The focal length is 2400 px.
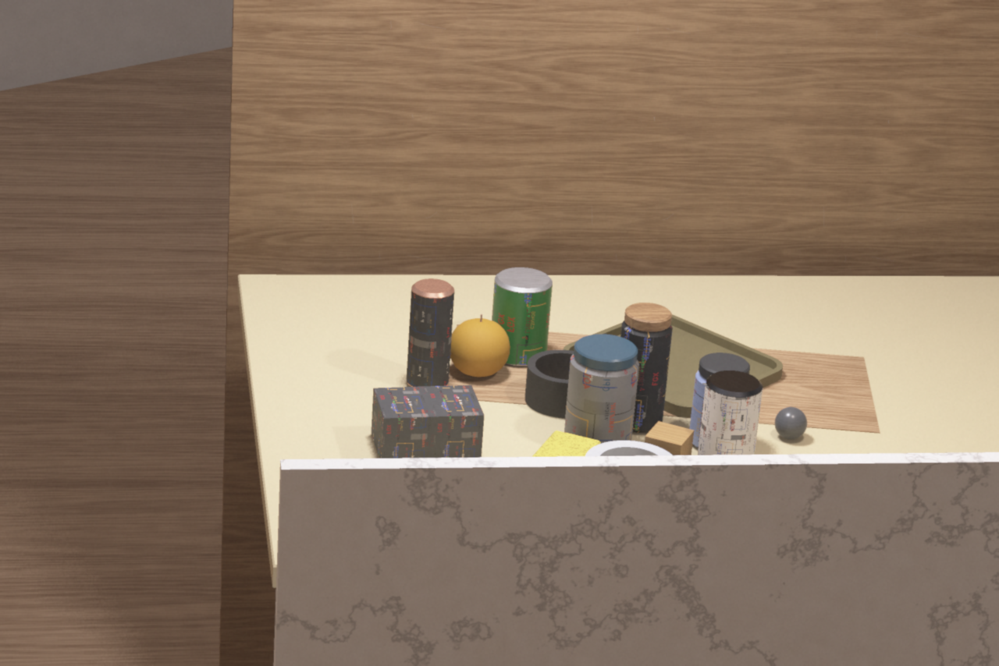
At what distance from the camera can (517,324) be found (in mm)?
3023

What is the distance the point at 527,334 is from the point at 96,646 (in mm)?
1211

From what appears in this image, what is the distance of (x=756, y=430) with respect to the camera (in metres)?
2.787

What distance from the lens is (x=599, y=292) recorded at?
10.782 feet

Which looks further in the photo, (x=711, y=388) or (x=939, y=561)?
(x=711, y=388)

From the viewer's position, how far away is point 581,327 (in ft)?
10.424

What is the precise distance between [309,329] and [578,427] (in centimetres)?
45.7

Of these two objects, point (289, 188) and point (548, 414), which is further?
point (289, 188)

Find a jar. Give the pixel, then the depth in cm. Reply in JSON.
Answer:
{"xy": [651, 359], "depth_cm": 285.9}

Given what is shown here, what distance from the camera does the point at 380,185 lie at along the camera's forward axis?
3.310m

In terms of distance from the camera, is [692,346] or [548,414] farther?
[692,346]

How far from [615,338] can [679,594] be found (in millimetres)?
497

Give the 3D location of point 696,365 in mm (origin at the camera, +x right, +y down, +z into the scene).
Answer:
(254, 42, 3085)

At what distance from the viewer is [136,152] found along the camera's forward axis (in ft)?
19.411

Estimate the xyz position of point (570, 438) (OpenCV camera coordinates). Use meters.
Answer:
(0.084, 0.124, 2.808)

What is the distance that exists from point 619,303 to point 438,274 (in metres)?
0.281

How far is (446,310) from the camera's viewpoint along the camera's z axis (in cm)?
292.7

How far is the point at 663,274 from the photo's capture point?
3.432 metres
